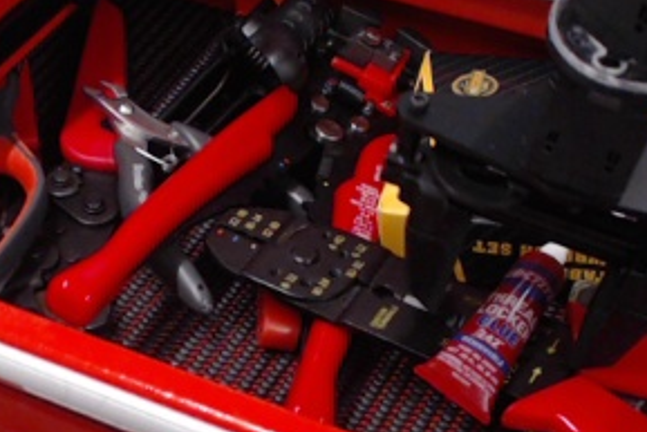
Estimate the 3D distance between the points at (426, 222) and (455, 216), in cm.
1.0
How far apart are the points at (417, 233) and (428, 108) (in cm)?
3.8
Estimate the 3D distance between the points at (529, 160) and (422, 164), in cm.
3.6
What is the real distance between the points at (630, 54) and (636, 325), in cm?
9.1
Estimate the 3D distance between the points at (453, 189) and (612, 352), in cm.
7.1
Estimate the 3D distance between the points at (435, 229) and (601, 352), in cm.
6.3
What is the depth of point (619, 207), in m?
0.362
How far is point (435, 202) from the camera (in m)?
0.382
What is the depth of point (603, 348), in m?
0.399
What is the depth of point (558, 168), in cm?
36.0
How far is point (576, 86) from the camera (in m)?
0.339
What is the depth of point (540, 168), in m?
0.363
